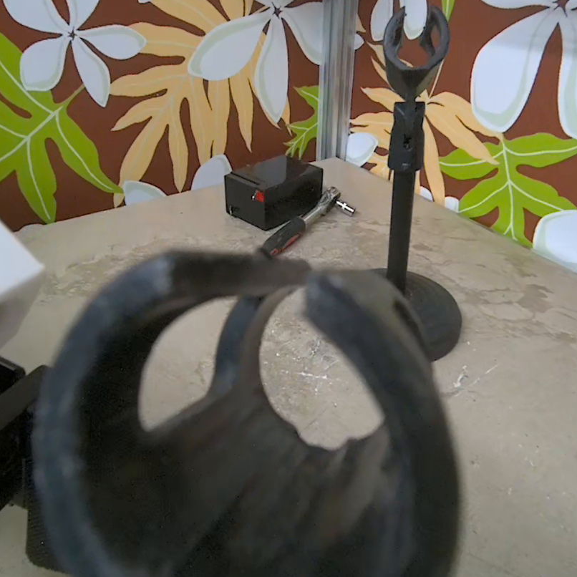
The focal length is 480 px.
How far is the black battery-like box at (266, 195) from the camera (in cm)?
57.5
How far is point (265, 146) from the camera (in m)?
0.75
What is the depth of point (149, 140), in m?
0.64
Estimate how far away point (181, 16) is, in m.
0.59
